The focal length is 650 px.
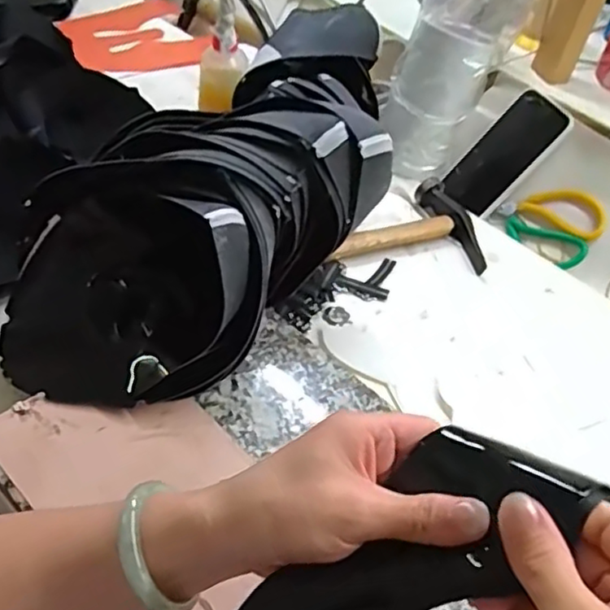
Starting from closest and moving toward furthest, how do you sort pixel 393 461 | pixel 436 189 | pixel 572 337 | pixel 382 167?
pixel 393 461
pixel 382 167
pixel 572 337
pixel 436 189

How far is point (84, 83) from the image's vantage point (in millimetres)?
758

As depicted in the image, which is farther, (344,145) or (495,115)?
(495,115)

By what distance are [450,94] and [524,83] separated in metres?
0.132

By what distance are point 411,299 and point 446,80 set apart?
0.924 ft

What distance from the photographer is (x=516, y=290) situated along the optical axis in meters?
0.716

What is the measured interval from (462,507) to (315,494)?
0.205ft

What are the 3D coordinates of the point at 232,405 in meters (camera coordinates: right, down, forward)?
(-0.060, 0.084, 0.524)

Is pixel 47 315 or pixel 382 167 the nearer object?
pixel 47 315

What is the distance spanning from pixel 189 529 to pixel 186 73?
32.54 inches

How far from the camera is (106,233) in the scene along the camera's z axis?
538 mm

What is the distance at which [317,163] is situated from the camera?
558 mm

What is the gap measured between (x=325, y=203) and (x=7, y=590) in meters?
0.389

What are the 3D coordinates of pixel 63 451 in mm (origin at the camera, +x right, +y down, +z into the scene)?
(-184, 112, 473)

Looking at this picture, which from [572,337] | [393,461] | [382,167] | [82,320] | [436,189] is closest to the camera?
[393,461]

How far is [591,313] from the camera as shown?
28.10 inches

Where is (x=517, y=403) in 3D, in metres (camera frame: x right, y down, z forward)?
(0.193, 0.091, 0.594)

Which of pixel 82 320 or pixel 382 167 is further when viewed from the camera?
pixel 382 167

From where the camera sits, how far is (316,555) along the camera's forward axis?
27.8 cm

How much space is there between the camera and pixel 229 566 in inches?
11.73

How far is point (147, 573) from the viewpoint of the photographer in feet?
0.940

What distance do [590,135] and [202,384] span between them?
22.35 inches

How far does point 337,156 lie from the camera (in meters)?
0.560
